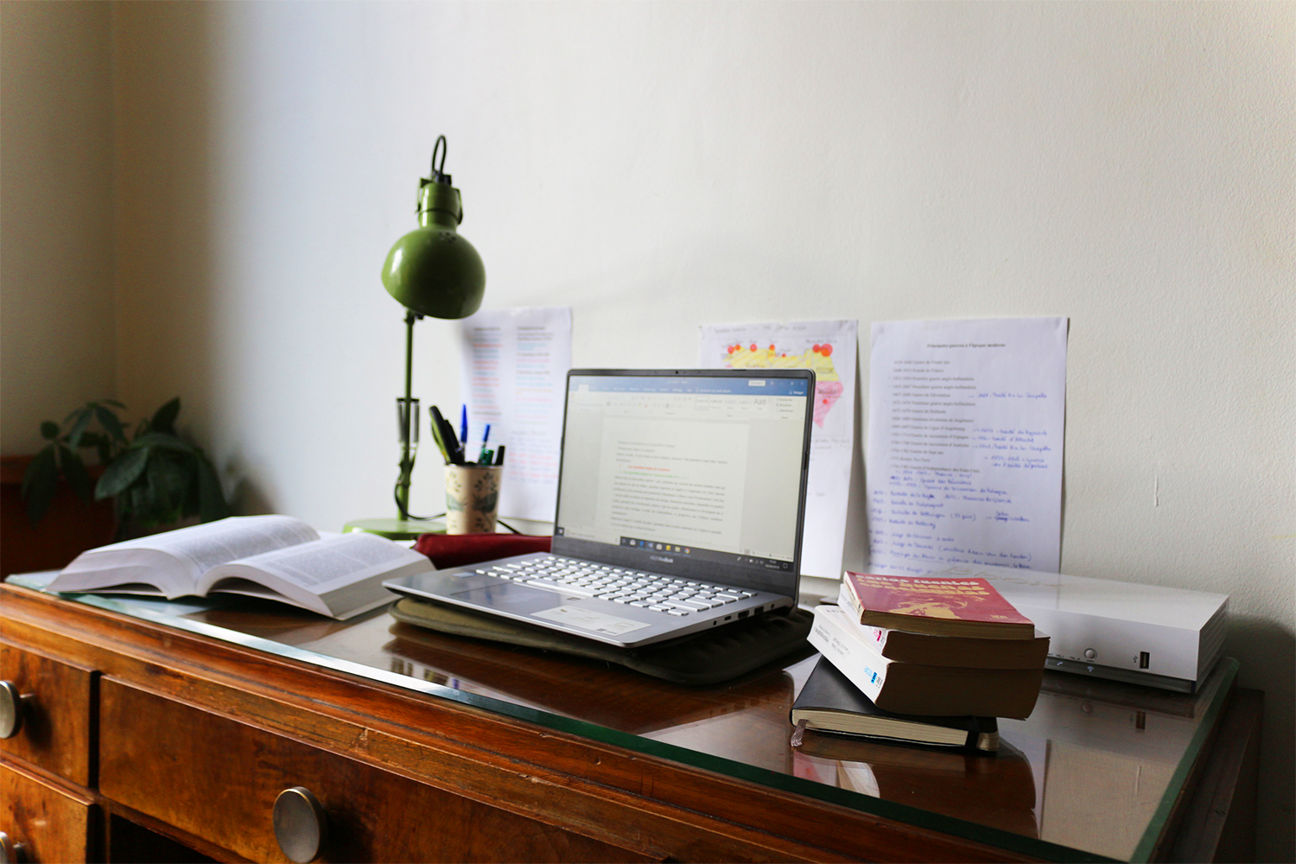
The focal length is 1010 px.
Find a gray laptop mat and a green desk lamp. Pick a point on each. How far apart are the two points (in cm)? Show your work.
Gray laptop mat: pixel (648, 659), depth ≈ 76.0 cm
Green desk lamp: pixel (435, 295), depth ≈ 125.3 cm
Gap across the image ≈ 43.1 cm
Depth gap = 125.3 − 76.0 = 49.3 cm
Distance = √(gap across the image² + depth gap²) = √(43.1² + 49.3²) = 65.5 cm
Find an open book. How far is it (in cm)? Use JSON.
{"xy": [251, 565], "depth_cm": 94.4}
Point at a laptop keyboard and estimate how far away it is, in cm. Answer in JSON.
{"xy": [619, 586], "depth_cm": 91.6}
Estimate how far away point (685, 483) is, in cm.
97.9
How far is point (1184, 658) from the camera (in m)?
0.763
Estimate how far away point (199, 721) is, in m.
0.870
